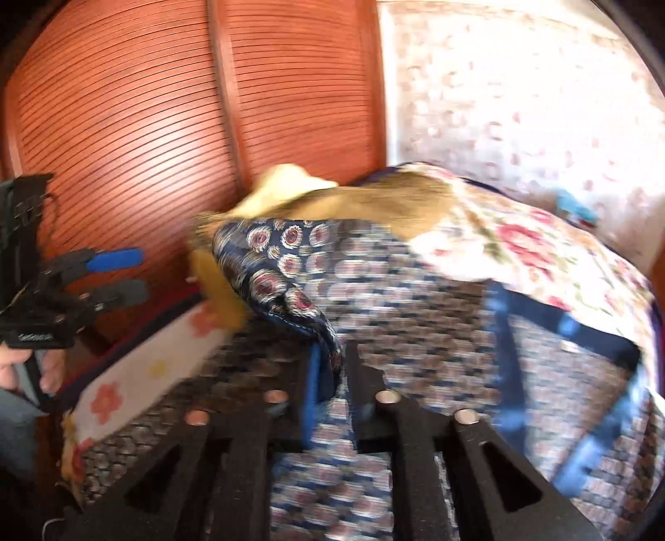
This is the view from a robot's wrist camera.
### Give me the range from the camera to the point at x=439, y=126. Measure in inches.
61.2 inches, roughly.

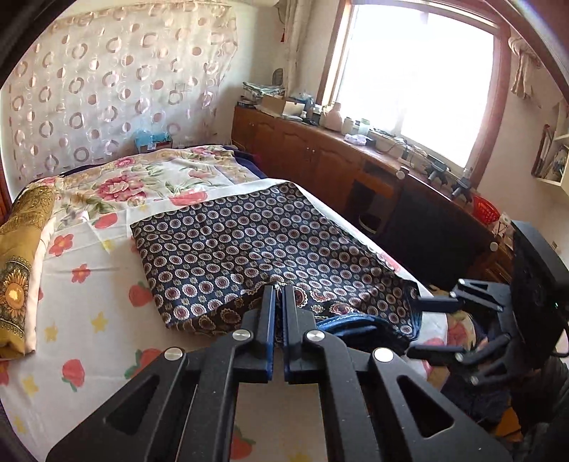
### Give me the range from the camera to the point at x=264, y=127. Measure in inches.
69.0 inches, roughly.

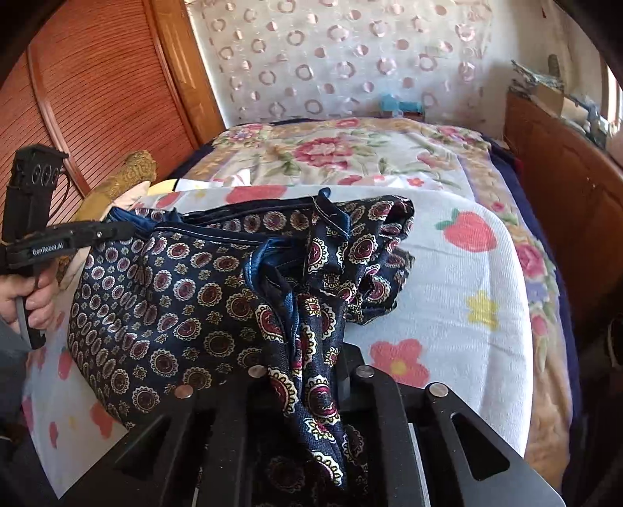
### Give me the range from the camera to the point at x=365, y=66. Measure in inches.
49.9 inches, roughly.

